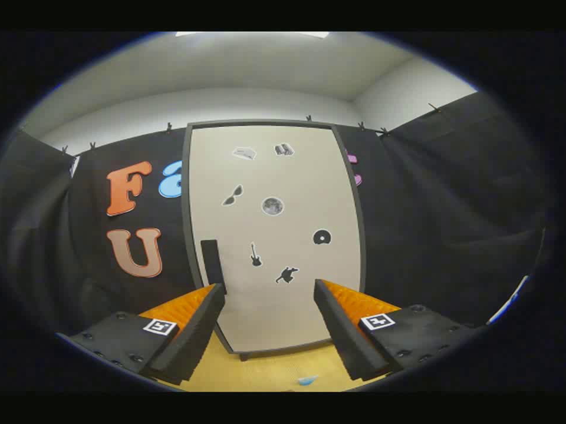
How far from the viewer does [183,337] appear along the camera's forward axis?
0.193ft

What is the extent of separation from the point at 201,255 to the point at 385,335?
0.999 ft

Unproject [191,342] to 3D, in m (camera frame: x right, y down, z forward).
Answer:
(-0.041, 0.071, 0.060)

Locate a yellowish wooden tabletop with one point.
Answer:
(262, 371)

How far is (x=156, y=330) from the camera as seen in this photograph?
0.177ft

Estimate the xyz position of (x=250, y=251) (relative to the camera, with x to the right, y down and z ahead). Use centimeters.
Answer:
(-5.6, 7.8, 31.7)

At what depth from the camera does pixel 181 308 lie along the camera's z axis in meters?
0.088

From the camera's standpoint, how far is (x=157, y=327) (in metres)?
0.056

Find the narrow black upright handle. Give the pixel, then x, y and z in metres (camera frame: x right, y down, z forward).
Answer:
(212, 262), at (-0.118, 0.098, 0.296)

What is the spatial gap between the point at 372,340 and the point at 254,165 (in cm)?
33.9

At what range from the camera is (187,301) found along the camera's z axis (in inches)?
3.91

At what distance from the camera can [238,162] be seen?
333mm

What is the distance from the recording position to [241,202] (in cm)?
32.5

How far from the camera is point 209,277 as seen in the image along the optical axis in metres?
0.290
